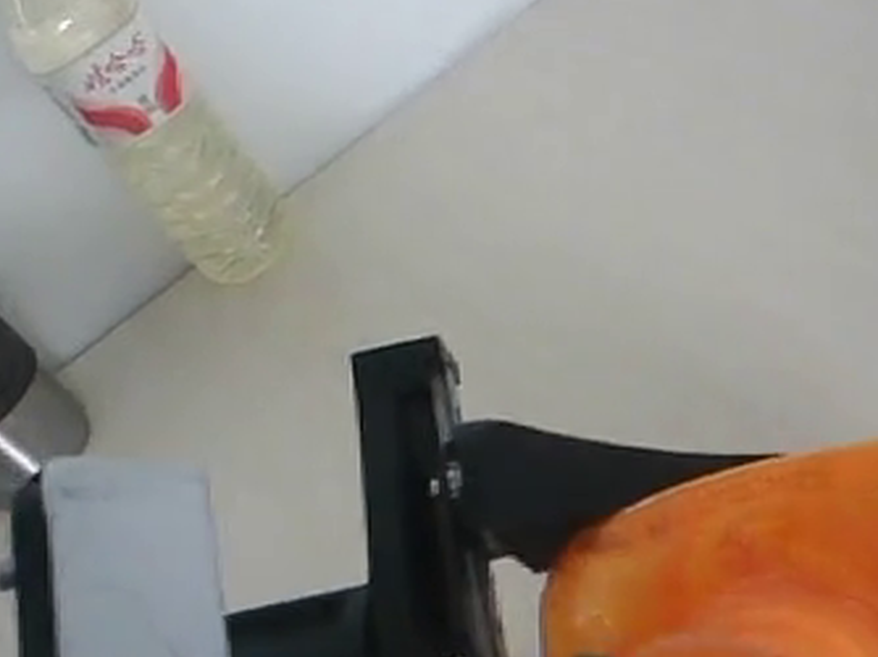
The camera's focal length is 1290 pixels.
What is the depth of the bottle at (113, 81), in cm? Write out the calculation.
Real size ≈ 5.4 cm
Edges: (71, 118), (161, 41)
Apparent size = √((161 − 71)² + (118 − 41)²) = 118 px
Distance from the camera = focal length × real size ÷ apparent size = 1290 × 5.4 ÷ 118 = 59.0 cm
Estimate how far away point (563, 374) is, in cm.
50.9
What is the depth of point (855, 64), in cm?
55.1
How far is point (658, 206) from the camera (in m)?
0.549
